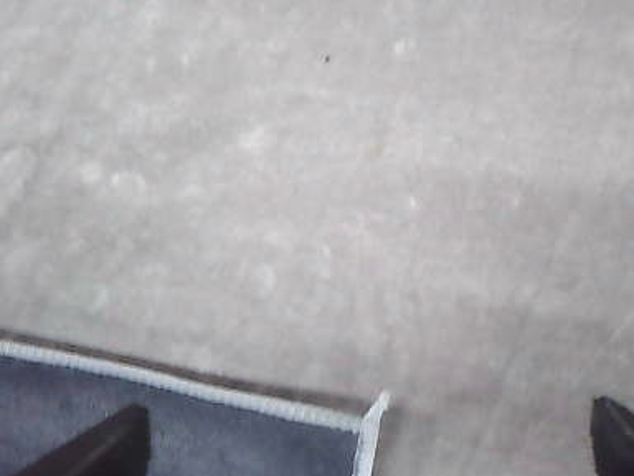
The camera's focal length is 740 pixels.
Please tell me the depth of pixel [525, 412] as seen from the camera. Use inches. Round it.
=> About 11 inches
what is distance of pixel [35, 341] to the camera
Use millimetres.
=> About 363 millimetres
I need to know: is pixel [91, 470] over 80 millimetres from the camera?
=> Yes
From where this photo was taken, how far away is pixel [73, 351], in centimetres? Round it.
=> About 35 centimetres
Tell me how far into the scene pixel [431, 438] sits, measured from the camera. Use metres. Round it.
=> About 0.28 metres
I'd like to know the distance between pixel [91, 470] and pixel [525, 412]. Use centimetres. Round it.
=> About 21 centimetres
